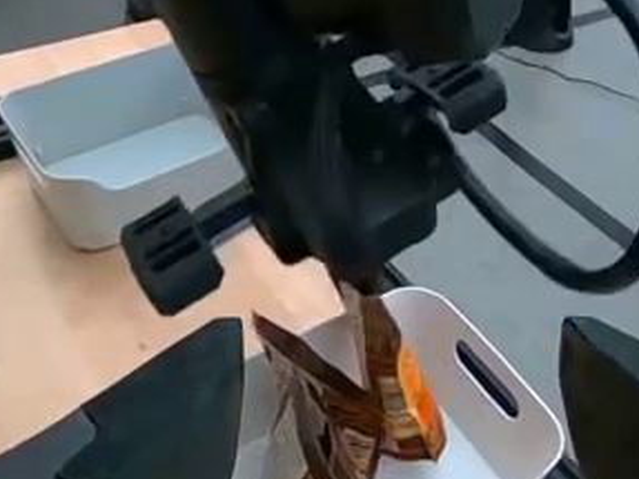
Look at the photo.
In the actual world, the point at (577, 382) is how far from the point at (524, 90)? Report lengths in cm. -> 239.9
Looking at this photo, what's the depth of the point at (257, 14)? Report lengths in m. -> 0.244
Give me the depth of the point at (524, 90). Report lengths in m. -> 2.350
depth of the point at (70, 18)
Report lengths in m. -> 2.560
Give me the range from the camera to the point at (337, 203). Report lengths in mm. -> 261
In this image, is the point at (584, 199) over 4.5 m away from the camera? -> no
